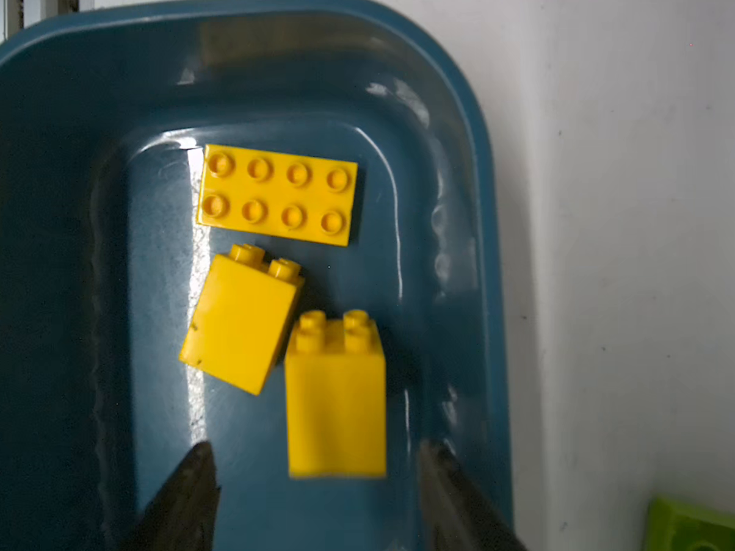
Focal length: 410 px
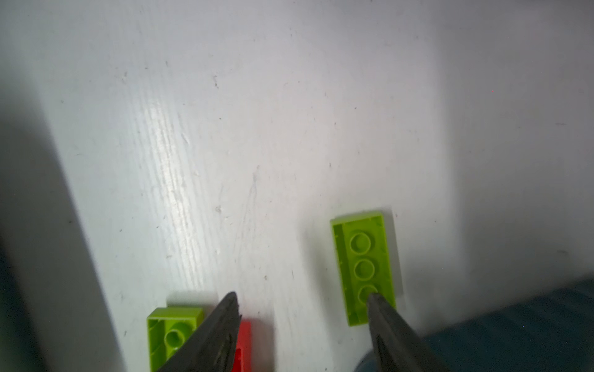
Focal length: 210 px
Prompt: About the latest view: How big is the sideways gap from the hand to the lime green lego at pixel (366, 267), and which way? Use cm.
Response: 4.3cm to the right

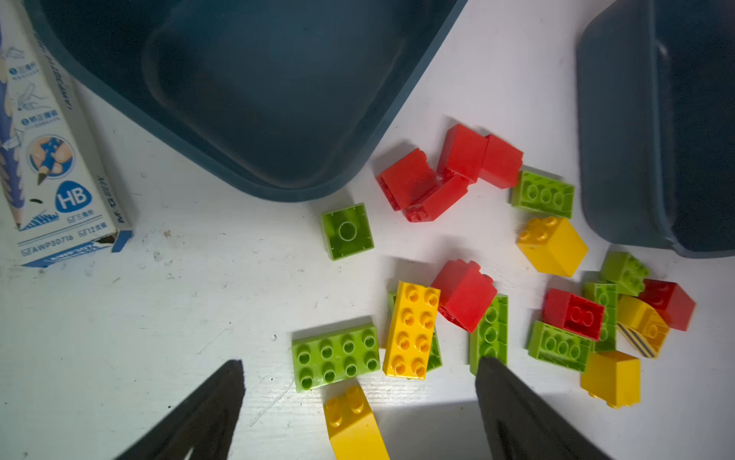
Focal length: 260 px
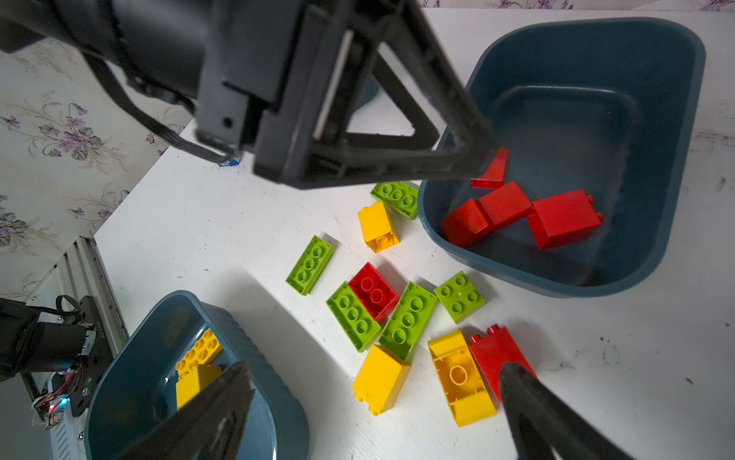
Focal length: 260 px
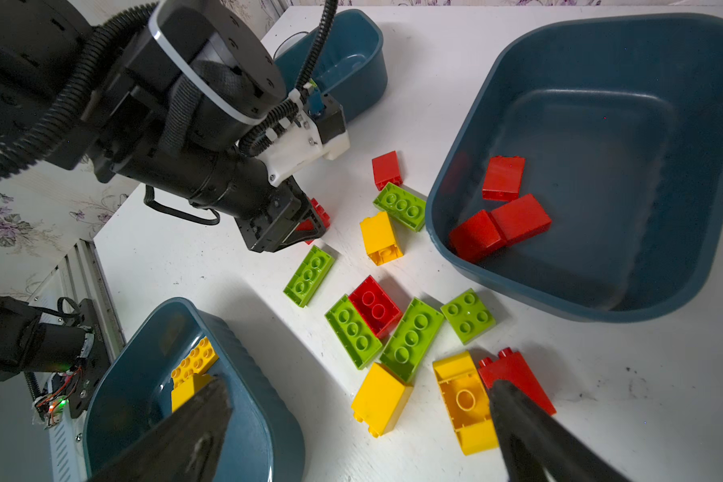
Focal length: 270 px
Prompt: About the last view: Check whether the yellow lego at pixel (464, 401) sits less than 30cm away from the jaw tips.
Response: yes

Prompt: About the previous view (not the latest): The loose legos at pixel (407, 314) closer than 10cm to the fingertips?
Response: no

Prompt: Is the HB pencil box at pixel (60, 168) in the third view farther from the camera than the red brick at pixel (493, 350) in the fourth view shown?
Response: no

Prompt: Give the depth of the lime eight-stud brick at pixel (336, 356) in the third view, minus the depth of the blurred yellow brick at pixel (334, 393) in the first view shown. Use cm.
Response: 6.0cm

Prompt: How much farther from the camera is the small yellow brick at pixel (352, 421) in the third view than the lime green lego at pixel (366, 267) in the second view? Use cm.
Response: 4.1cm

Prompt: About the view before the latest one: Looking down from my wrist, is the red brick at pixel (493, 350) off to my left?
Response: no

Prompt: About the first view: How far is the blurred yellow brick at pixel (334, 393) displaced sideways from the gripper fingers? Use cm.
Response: 0.9cm to the right

